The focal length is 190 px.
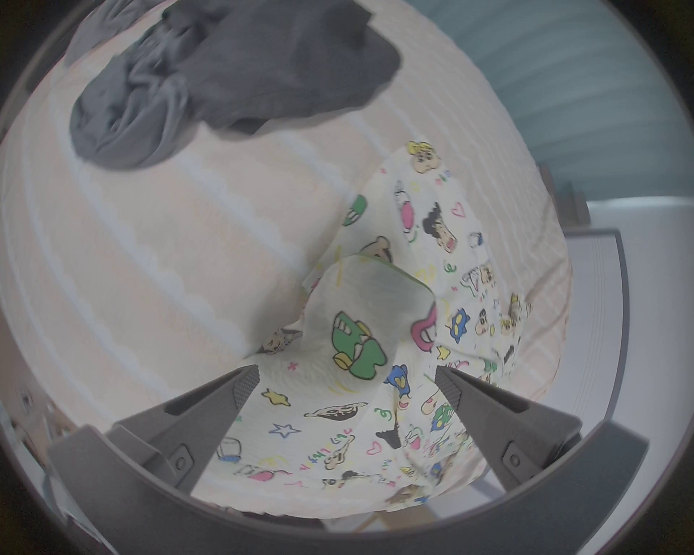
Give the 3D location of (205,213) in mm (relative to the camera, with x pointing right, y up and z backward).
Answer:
(-105, 48, -116)

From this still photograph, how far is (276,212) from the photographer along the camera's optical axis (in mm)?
138

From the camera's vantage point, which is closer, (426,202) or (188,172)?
(188,172)

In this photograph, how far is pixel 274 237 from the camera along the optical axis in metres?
0.138

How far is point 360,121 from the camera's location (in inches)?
6.63

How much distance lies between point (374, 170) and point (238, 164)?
12.7 centimetres

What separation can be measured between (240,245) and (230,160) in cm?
7.1

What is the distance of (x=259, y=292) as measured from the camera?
134 millimetres

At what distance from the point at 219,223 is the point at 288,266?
0.205 feet

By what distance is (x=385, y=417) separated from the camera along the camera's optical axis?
0.178m

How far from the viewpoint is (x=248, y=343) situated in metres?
0.130

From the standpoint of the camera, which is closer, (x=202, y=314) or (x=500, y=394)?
(x=500, y=394)

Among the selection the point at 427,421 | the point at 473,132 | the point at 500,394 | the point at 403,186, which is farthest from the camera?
the point at 473,132

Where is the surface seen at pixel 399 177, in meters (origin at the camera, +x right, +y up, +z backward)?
(0.056, 0.106, -0.180)

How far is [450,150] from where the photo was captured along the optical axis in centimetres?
23.5

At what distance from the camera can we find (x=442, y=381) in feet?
0.271

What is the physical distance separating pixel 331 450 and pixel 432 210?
277mm

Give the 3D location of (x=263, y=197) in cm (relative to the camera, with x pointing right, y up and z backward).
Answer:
(-6.5, 6.3, -13.3)

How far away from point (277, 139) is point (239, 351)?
0.179m

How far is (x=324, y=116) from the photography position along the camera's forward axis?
5.98 inches

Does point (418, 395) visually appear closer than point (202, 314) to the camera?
No

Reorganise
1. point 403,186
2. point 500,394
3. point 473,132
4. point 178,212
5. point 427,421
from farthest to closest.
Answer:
1. point 473,132
2. point 427,421
3. point 403,186
4. point 178,212
5. point 500,394

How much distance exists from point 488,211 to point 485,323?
19.8 centimetres
